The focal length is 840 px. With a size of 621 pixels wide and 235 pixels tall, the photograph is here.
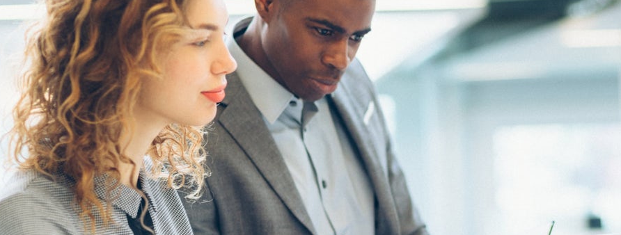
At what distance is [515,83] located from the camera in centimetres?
743

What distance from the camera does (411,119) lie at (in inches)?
229

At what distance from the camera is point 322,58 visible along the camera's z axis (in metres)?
1.69

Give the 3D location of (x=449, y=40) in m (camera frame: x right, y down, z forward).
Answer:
(1.00, -0.56, 6.02)

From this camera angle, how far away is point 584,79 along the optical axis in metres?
7.41

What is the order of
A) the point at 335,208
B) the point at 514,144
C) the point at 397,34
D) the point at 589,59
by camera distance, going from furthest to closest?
the point at 514,144 → the point at 589,59 → the point at 397,34 → the point at 335,208

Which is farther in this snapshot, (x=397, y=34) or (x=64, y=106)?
(x=397, y=34)

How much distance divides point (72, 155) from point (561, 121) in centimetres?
689

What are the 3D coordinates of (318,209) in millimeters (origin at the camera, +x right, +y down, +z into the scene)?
(18, 198, 1804)

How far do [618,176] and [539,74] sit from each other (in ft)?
3.70

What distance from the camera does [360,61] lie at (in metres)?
2.13

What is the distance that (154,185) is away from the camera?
146 centimetres

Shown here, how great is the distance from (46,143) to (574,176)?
6824 millimetres

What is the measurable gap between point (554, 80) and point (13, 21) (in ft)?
15.4

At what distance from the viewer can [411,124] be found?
5.81m

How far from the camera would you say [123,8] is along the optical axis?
123cm

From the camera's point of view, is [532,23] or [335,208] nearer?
[335,208]

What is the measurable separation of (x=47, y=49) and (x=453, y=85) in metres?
5.93

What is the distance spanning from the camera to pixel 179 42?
49.9 inches

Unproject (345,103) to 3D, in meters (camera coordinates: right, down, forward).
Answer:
(0.08, -0.03, 1.92)

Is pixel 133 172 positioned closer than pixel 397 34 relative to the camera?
Yes

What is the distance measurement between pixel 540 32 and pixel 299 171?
14.1ft

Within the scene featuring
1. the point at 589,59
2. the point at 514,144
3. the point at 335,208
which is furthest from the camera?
the point at 514,144
